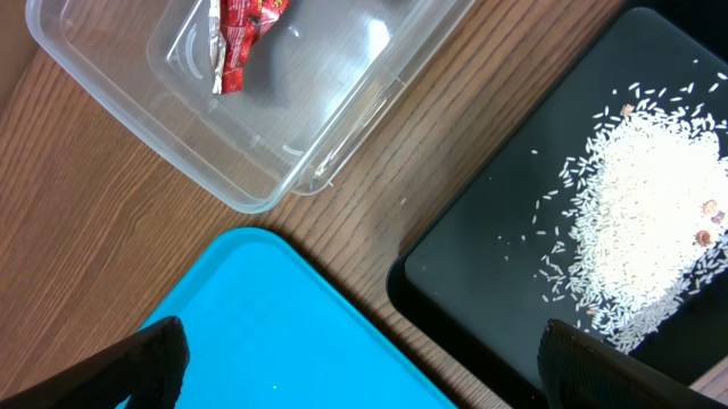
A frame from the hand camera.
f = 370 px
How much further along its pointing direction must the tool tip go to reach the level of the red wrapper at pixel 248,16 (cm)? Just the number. 21.8
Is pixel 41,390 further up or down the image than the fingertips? down
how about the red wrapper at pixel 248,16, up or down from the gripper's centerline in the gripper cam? up
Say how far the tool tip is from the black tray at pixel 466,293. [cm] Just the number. 21.1
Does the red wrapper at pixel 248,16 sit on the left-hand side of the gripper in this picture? yes
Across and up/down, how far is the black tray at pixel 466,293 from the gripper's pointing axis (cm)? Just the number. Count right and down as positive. [8.1, 11.1]
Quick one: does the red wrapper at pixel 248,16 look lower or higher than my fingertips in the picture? higher
